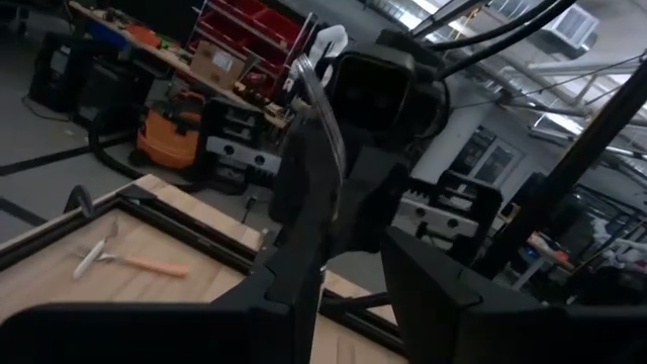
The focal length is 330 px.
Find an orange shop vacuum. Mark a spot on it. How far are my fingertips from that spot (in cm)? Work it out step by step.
Where the fingertips would meet: at (355, 242), depth ≈ 11.0 cm
Orange shop vacuum: at (169, 129), depth ≈ 247.7 cm
Forward = object depth - fingertip depth = 247.7 - 11.0 = 236.7 cm
Right of the fingertips ≈ -119.8 cm
Down from the fingertips ≈ -43.8 cm
Straight-line distance = √(forward² + right² + down²) = √(236.7² + (-119.8)² + (-43.8)²) = 268.9 cm
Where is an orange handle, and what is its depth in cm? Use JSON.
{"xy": [176, 271], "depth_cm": 60.1}
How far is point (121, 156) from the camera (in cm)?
247.4
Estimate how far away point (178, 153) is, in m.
2.557
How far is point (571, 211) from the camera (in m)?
4.802
